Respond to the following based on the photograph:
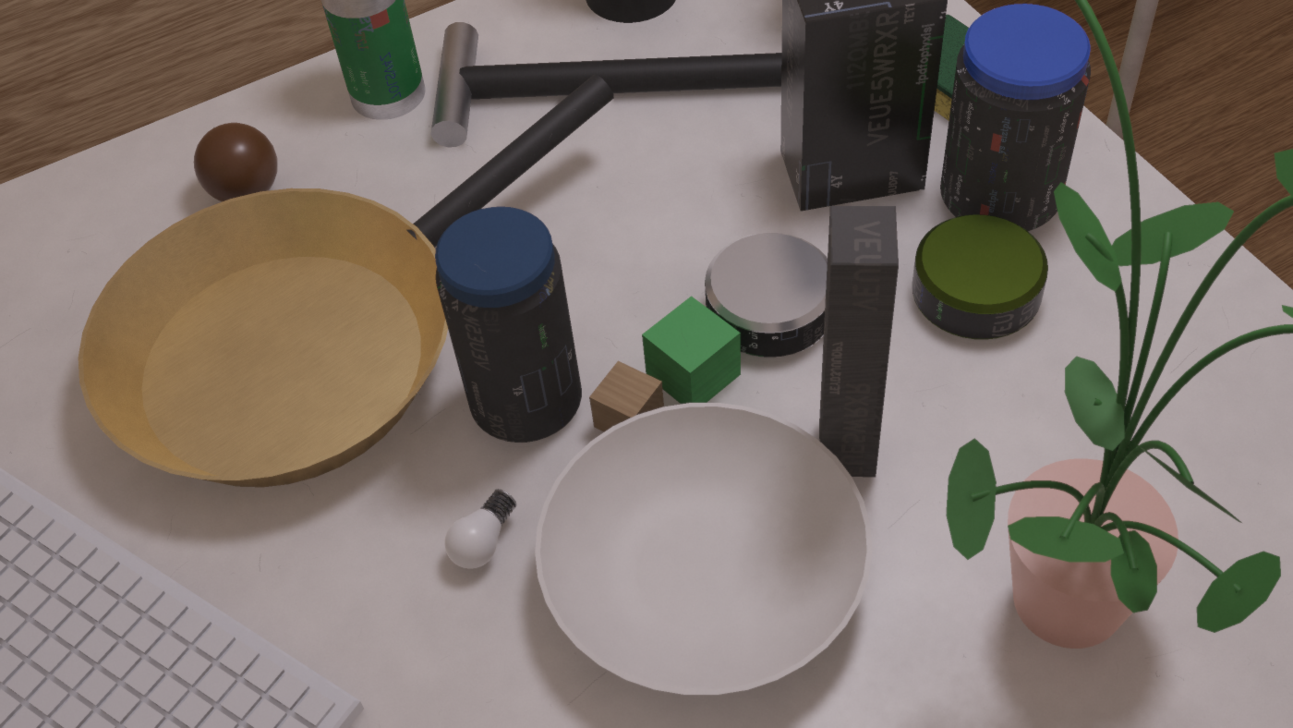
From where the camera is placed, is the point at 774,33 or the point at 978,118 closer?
the point at 978,118

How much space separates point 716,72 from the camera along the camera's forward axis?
1112mm

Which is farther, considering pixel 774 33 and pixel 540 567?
pixel 774 33

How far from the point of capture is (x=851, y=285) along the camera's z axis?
77.1 cm

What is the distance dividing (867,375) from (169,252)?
0.49 metres

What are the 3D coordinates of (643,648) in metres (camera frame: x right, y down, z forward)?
(-0.002, 0.160, 0.843)

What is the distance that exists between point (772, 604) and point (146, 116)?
80.3 centimetres

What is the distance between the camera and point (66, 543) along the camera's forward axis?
90.3cm

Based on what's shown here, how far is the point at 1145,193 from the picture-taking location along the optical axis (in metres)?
1.04

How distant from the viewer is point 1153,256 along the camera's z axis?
2.233ft

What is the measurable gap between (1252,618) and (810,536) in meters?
0.25

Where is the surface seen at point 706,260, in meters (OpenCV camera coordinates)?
(0.042, -0.071, 1.028)

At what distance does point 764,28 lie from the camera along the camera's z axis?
117.1 cm

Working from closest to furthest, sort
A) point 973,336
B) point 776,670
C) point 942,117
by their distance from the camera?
1. point 776,670
2. point 973,336
3. point 942,117

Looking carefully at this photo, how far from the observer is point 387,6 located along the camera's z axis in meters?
1.06

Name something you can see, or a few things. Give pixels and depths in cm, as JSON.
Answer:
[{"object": "ball", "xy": [235, 162], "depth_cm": 104.5}, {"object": "cube", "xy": [692, 353], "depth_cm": 92.5}]

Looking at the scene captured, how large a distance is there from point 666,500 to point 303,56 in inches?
27.26

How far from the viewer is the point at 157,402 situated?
0.98 m
